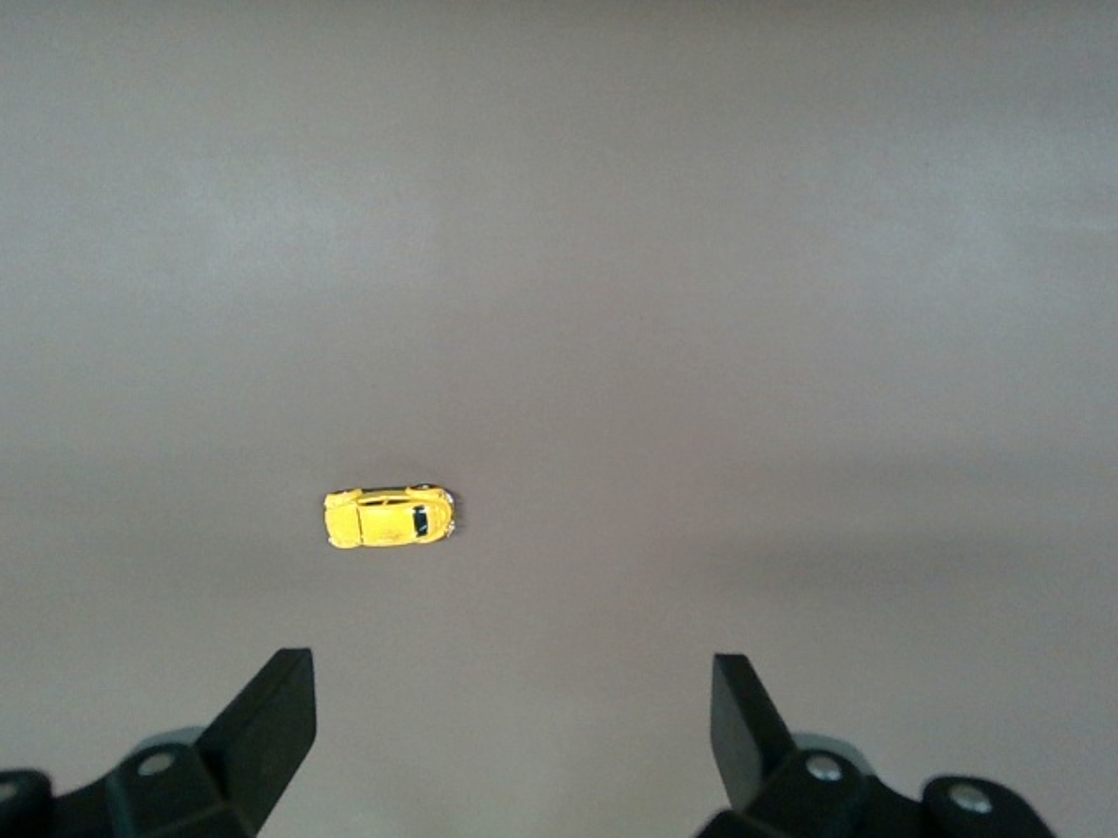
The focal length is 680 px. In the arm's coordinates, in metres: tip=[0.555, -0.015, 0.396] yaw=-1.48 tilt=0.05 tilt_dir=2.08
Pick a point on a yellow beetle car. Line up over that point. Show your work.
Yellow beetle car: pixel (393, 515)
Where the gripper would land: (568, 428)
Gap right in the picture ≈ -0.139 m
Gap up in the picture ≈ -0.065 m
Picture right, in the arm's axes = (cos(yaw), sin(yaw)) = (cos(-1.48), sin(-1.48)) = (0.091, -0.996)
Picture up, in the arm's axes = (-sin(yaw), cos(yaw)) = (0.996, 0.091)
Move = gap right * picture right + gap up * picture up = -0.139 * (0.091, -0.996) + (-0.065) * (0.996, 0.091) = (-0.077, 0.133) m
New position = tip + move = (0.555, -0.015) + (-0.077, 0.133) = (0.478, 0.118) m
Distance to move = sqrt((-0.077)^2 + 0.133^2) = 0.154 m
Already lined up (within 0.02 m)? 0.154 >= 0.02, so no
